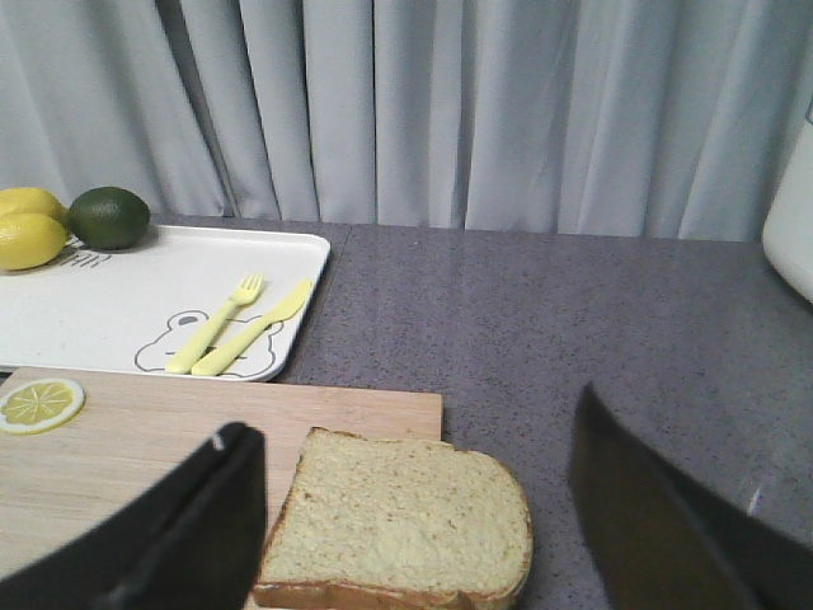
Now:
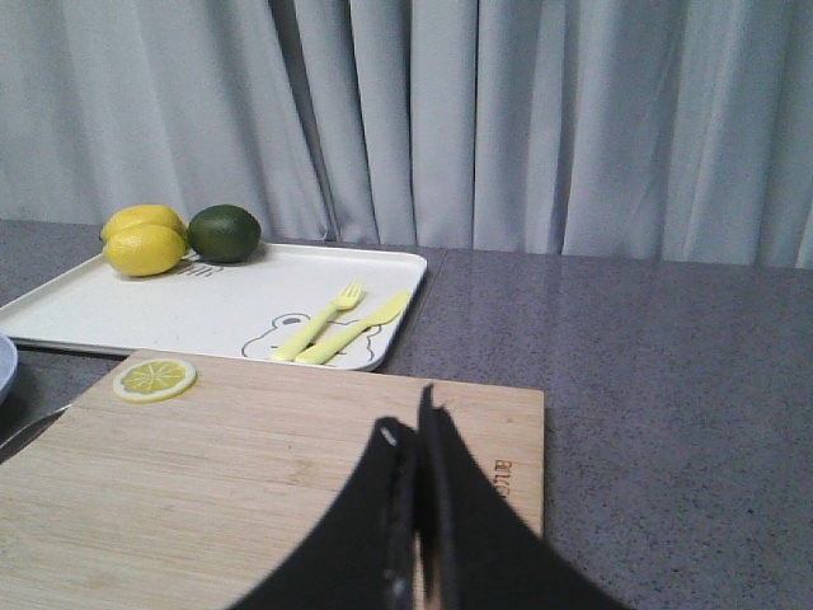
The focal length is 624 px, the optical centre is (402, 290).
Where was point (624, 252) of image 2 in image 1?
[523, 224]
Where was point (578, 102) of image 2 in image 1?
[477, 79]
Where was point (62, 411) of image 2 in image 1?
out of view
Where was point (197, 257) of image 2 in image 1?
[81, 243]
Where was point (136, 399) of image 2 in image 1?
[19, 431]
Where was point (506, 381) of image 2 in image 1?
[407, 380]
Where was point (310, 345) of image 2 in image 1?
[209, 349]
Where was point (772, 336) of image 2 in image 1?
[653, 315]
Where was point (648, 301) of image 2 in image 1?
[543, 281]
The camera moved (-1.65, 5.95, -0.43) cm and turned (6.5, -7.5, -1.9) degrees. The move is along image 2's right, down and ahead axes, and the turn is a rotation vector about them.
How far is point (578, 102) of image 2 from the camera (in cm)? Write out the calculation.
Same point in image 1: (477, 79)
Lens distortion: small
Without the rotation = (477, 79) rotated by (-6.5, 7.5, 1.9) degrees = (564, 155)
Disparity in y = 155 - 102 = 53 px
Pixels from centre = 155 - 290 = -135 px
Depth = (focal length * move down - pixels from centre * move ahead) / disparity = (624 * 5.95 - (-135) * (-0.43)) / 53 = (3712.8 - 58.05) / 53 = 3654.75 / 53 = 69.0 cm
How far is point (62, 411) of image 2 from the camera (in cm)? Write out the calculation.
Same point in image 1: out of view, so can't triangulate
Depth by eye: about 45.3 cm
